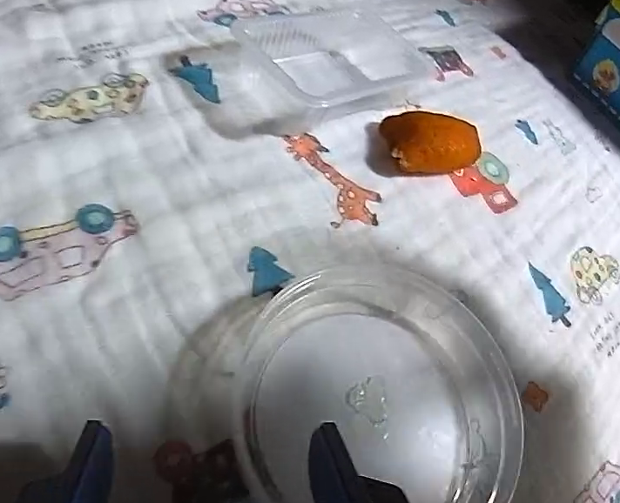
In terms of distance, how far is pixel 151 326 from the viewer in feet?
0.500

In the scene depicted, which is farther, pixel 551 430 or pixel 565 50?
pixel 565 50

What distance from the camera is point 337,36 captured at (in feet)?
0.916

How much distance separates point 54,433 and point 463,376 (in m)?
0.135

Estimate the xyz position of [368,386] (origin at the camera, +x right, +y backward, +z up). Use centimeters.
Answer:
(1.9, -16.6, -4.2)

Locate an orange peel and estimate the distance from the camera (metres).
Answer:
[430,144], 0.224 metres

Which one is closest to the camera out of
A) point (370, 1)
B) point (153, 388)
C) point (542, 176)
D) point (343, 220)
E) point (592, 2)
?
point (153, 388)

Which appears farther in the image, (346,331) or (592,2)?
(592,2)

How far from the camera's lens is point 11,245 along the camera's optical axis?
0.150m

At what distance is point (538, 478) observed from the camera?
16.9 cm

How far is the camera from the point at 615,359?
0.215 meters

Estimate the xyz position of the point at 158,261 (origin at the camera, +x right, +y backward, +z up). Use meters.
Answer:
(-0.048, -0.166, -0.003)

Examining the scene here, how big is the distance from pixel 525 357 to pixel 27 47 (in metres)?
0.246

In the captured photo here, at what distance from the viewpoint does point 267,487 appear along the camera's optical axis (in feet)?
0.452

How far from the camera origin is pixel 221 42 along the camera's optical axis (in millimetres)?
243

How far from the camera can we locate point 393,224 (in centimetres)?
21.0

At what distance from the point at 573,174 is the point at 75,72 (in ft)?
0.876

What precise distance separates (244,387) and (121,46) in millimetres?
163

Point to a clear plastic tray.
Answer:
(326, 61)
